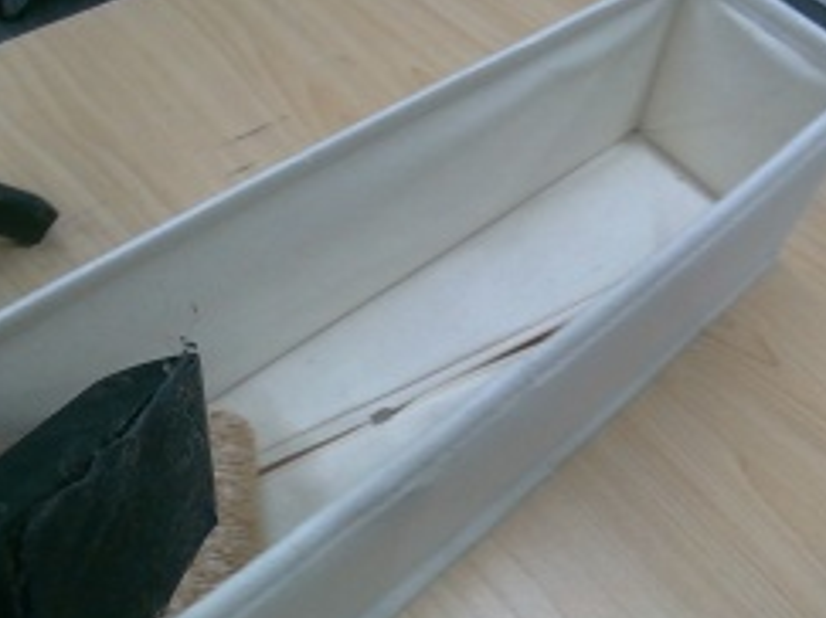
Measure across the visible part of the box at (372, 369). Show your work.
Real span ~ 14.6 cm
Endpoints: (266, 174), (467, 544)
Span in the image = sqrt((467 - 266)**2 + (544 - 174)**2) = 421 px
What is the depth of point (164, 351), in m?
0.248
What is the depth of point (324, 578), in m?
0.187
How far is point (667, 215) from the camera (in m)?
0.351
